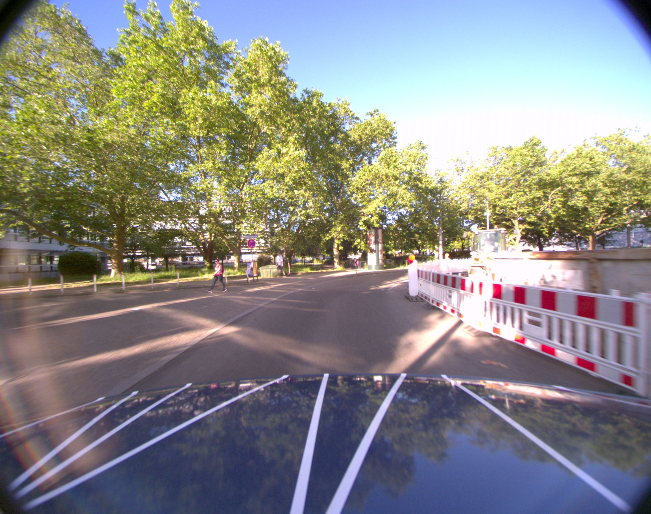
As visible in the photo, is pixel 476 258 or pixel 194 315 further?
pixel 476 258

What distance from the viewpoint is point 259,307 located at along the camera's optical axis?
7.65m

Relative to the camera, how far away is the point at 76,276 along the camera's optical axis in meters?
27.6

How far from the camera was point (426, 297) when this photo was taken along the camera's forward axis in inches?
271

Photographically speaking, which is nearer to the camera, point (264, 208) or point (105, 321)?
point (105, 321)

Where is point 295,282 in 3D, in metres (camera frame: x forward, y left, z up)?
(14.79, 2.01, -1.47)

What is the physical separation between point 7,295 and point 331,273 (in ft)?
66.8

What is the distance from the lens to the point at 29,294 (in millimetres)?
13133

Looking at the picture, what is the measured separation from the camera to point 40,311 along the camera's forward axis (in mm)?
8292

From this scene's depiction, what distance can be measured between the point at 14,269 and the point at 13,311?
3016 cm

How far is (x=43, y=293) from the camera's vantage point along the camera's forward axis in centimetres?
1356

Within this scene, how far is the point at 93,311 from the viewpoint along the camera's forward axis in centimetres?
795

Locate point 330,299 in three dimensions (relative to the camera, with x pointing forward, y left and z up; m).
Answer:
(8.90, -0.15, -1.55)

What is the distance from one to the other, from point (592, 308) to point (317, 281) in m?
12.1

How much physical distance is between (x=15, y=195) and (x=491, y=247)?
2369 centimetres

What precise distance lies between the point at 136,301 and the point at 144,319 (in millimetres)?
4327

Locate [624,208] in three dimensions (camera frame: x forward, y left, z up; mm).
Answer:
(28100, -36619, 6281)

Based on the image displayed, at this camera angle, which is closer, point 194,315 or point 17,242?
point 194,315

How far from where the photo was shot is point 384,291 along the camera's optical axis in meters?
10.3

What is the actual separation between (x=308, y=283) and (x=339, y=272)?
6877 mm

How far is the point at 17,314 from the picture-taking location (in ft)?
26.2

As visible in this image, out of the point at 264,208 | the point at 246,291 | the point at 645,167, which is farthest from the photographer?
the point at 645,167

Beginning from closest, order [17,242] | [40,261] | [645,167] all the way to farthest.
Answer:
[645,167] < [17,242] < [40,261]
